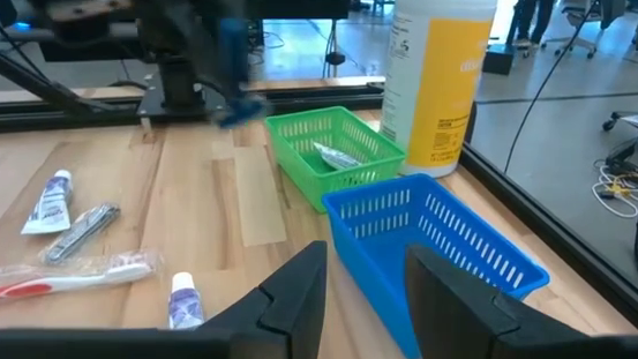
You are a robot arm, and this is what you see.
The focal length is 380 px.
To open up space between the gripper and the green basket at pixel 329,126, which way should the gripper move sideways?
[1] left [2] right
[2]
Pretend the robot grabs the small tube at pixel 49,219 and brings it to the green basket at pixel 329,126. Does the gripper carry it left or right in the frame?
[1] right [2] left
[1]
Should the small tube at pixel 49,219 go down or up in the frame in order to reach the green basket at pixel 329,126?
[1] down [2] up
[2]
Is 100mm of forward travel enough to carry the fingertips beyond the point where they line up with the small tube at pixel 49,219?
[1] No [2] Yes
[1]
